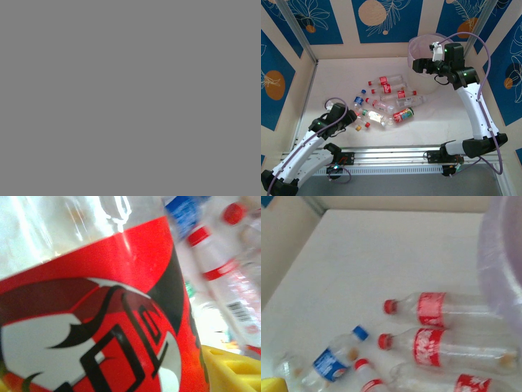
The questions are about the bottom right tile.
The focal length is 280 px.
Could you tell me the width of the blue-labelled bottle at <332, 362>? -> It measures about 55 millimeters.
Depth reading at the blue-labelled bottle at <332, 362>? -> Its depth is about 518 millimeters.
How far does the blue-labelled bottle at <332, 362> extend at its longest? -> Looks like 150 millimeters.
